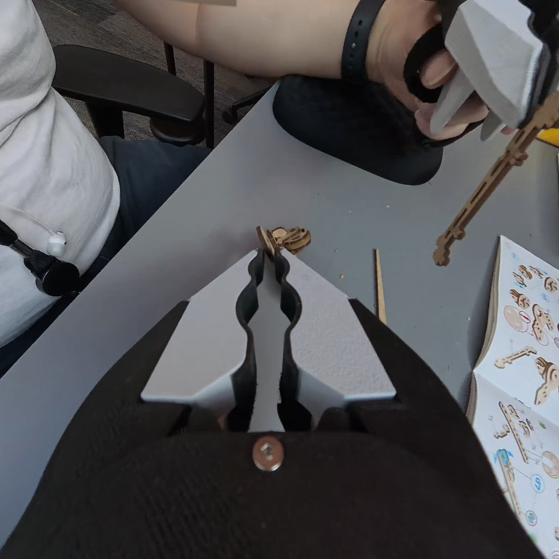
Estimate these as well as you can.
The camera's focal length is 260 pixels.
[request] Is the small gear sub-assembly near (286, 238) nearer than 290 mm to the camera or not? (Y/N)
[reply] Y.
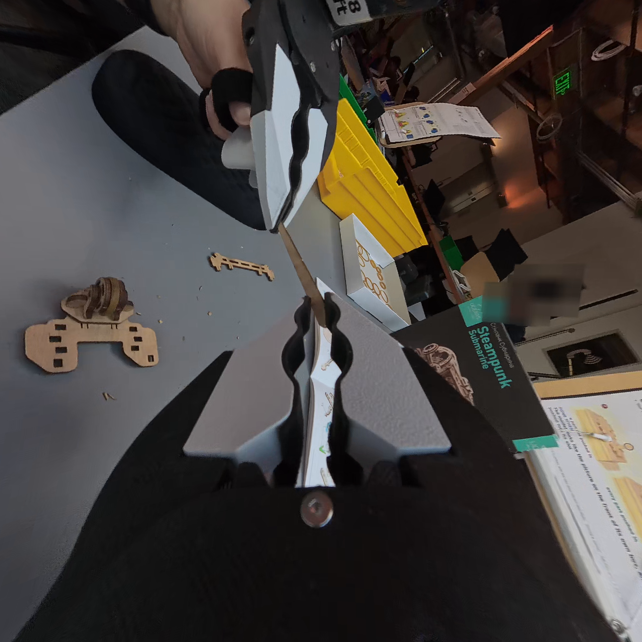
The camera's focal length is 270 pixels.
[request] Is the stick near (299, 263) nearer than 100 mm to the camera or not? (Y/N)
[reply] N.
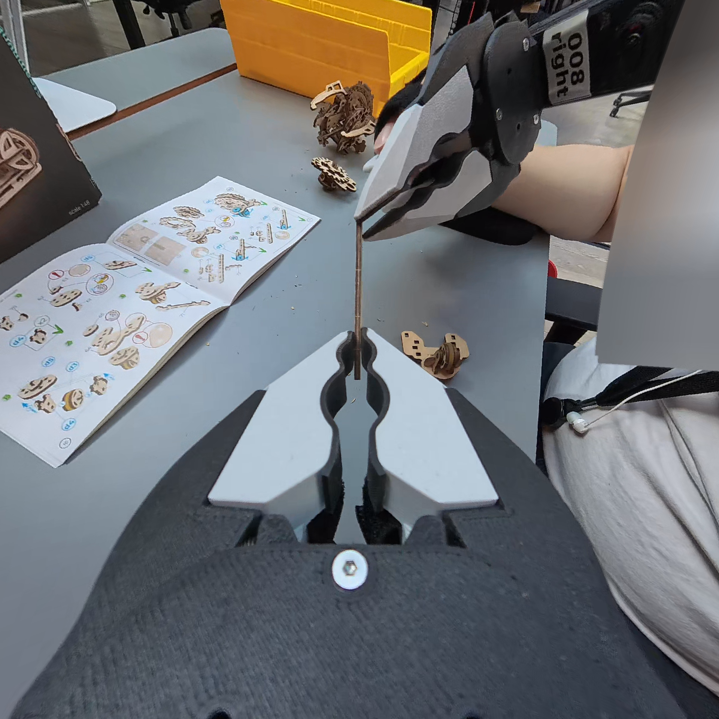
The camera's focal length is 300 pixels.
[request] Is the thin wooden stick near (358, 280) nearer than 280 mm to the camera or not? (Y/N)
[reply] Y.
